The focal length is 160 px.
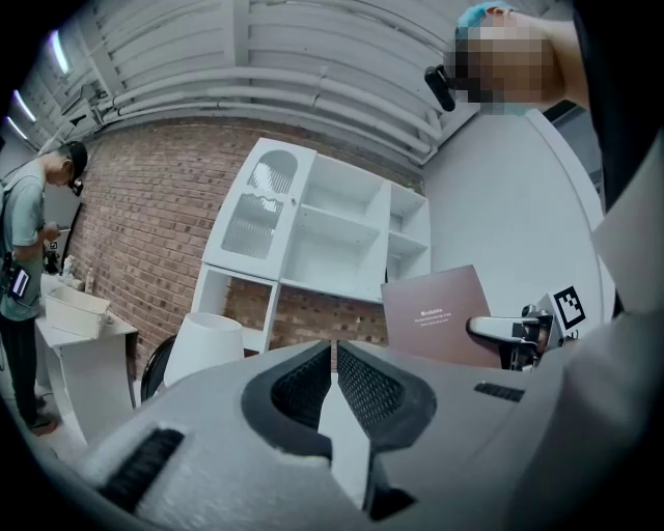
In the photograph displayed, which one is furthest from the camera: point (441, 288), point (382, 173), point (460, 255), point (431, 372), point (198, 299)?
point (382, 173)

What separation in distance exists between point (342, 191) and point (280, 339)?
937 millimetres

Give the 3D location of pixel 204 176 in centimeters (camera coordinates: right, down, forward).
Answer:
(-84.7, -59.0, 79.6)

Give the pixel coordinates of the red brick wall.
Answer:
[135,207]

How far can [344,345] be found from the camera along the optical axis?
0.100 m

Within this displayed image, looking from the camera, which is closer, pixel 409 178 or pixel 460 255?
pixel 460 255

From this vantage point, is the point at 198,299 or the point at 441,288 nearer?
the point at 441,288

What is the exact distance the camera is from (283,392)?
0.192ft

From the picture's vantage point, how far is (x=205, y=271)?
472mm

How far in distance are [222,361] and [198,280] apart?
13.67 inches

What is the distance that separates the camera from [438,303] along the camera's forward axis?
205mm

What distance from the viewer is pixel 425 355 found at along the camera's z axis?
0.180 metres

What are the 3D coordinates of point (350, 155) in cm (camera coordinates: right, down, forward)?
(15.3, -90.5, 112.9)

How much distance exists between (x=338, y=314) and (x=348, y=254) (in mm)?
354

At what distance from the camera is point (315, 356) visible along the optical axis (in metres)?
0.087

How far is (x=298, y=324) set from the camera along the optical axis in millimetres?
819

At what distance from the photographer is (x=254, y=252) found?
531 mm

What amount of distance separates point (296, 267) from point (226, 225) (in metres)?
0.388
